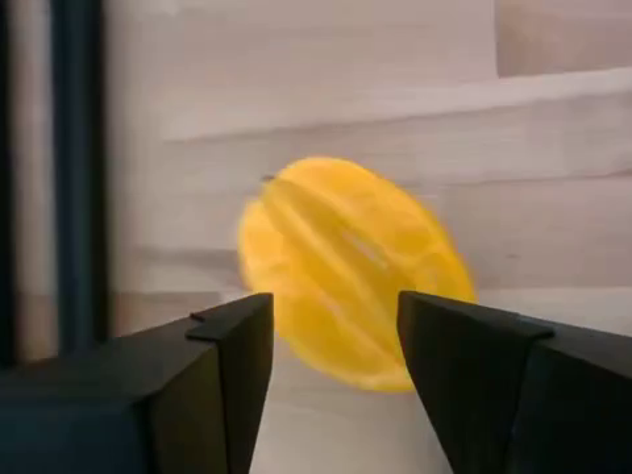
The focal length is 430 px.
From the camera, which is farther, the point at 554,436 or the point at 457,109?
the point at 457,109

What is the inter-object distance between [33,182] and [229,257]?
0.095 metres

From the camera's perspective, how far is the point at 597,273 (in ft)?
0.601

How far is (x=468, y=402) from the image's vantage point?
71mm

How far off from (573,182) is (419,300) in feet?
0.437

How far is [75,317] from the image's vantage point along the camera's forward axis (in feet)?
0.602

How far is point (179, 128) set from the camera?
0.183 meters

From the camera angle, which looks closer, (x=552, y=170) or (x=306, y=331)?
(x=306, y=331)

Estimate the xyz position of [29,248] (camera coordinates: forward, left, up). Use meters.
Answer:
(0.186, 0.130, -0.005)

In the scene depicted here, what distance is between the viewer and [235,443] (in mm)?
62

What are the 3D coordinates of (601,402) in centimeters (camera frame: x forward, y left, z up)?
(4.7, -3.1, -1.8)

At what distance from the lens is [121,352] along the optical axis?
0.162 ft

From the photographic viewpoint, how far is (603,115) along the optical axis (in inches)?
7.08

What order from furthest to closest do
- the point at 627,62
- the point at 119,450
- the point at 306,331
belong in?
1. the point at 627,62
2. the point at 306,331
3. the point at 119,450

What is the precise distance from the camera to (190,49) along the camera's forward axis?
0.593 feet

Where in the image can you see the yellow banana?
(349, 269)

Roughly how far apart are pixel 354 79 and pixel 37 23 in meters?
0.142
